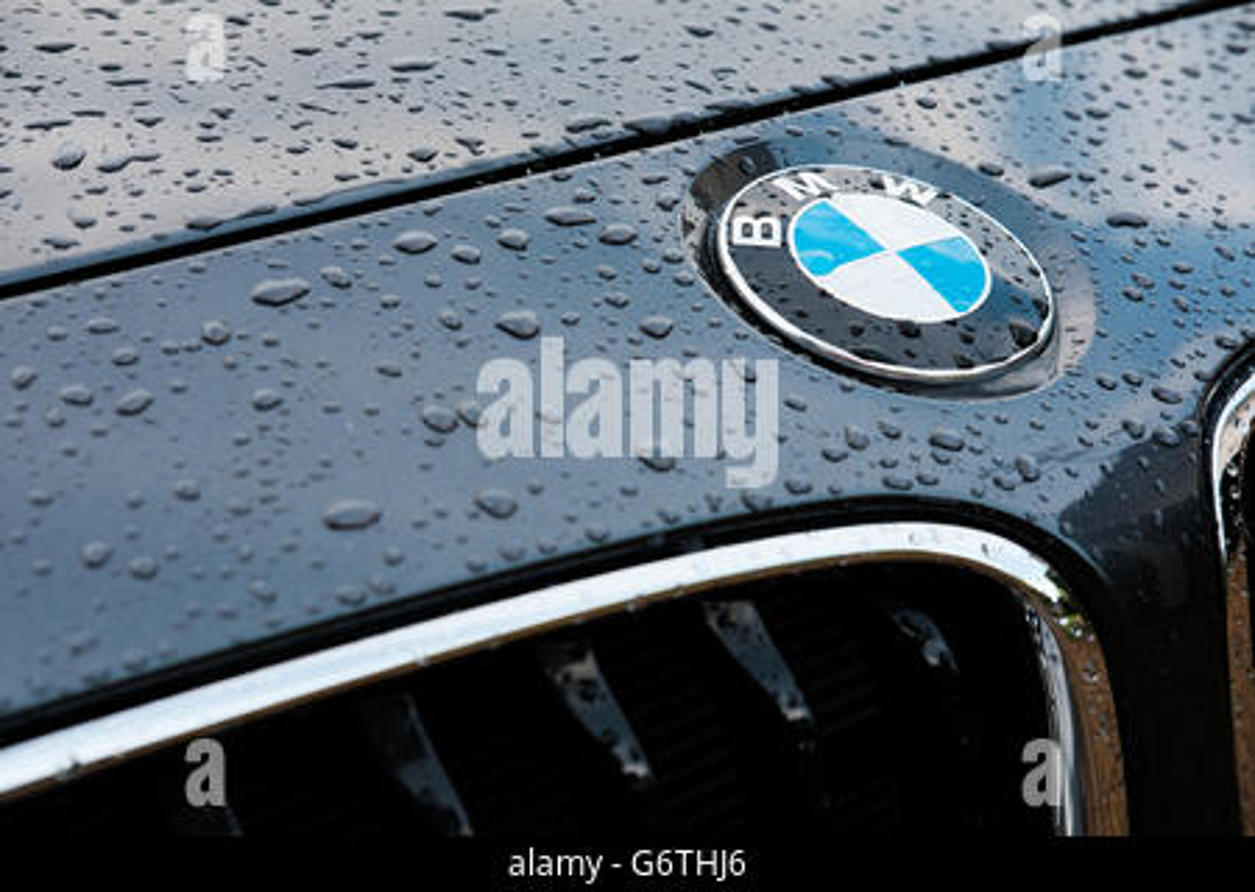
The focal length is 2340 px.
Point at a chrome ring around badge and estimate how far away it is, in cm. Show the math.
Pixel: (885, 274)
Edges: (720, 221), (1052, 327)
Apparent span = sqrt((1052 - 720)**2 + (327 - 221)**2) = 349 px
True span ~ 8.1 cm
Depth = focal length * true span / apparent span = 2340 * 8.1 / 349 = 54.3 cm
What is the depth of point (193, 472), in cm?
47.4
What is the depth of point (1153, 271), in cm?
56.5
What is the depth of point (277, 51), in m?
0.565
